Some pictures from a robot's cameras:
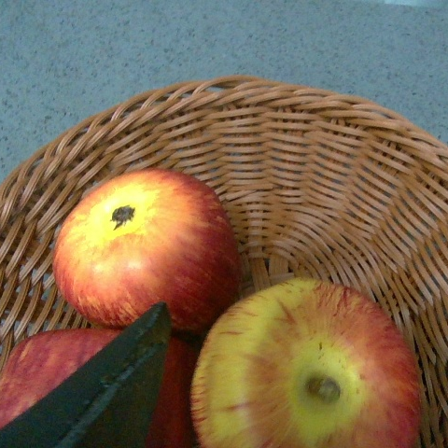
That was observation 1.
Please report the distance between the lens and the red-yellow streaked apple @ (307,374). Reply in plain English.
Maybe 112 millimeters.

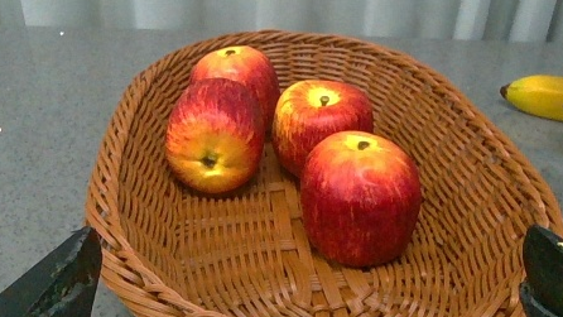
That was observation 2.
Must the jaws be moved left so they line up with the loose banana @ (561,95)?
no

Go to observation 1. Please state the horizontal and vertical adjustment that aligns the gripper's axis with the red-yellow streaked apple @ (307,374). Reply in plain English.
Jog 0 millimeters to the left and 25 millimeters down.

